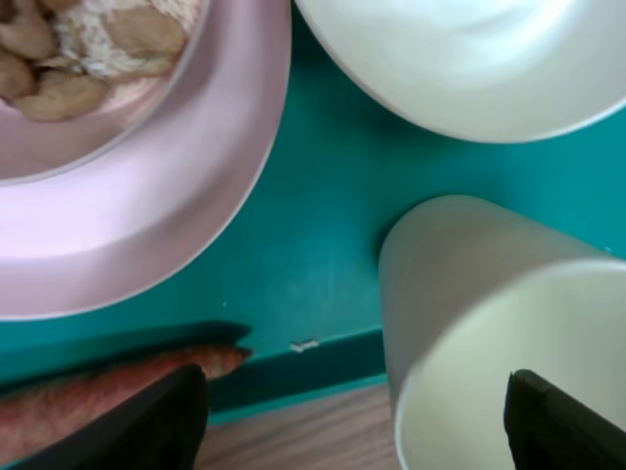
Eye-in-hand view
<question>how far to the carrot stick at <72, 404> from the fingertips
(in cm)</question>
<answer>approximately 12.6 centimetres</answer>
<question>What distance lies between the teal tray at <320, 280> and the tips of the gripper in cm?</question>
<answer>approximately 8.1 centimetres</answer>
